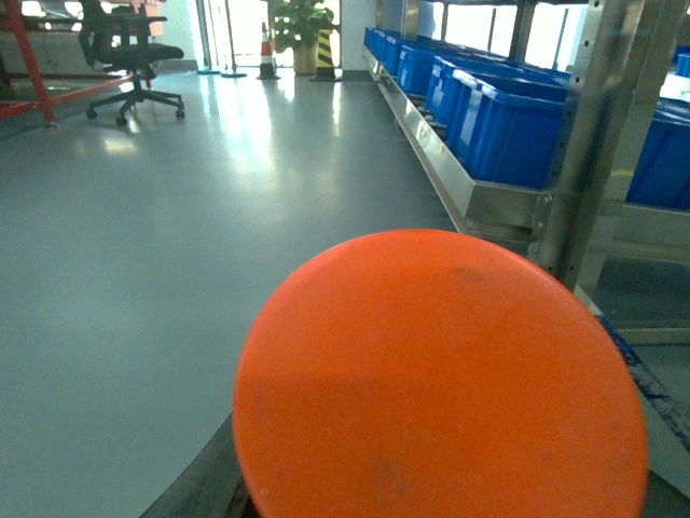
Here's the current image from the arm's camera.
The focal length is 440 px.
Need depth of pixel column 353, row 372 from the camera.
(A) 18 cm
(B) 11 cm
(C) 7 cm
-> (C)
How far does pixel column 569, row 285 lie from the point of view of this shot?
(A) 39 cm
(B) 79 cm
-> (B)
If you stretched a string from pixel column 370, row 366 straight to pixel column 459, row 114, how long would it be?
(A) 50 cm
(B) 216 cm
(C) 104 cm
(D) 24 cm
-> (C)
which one closer to camera, pixel column 472, row 166 or pixel column 418, row 89?
(A) pixel column 472, row 166
(B) pixel column 418, row 89
-> (A)
checking depth order, pixel column 459, row 114 or pixel column 291, row 351 nearer the camera?
(A) pixel column 459, row 114
(B) pixel column 291, row 351
-> (B)
From this vantage point, how far off is pixel column 370, row 366?
(A) 3 cm
(B) 7 cm
-> (B)
If you stretched a string from pixel column 418, row 89 straight to pixel column 472, row 166, how long would it be?
(A) 42 cm
(B) 89 cm
(C) 397 cm
(D) 188 cm
-> (B)
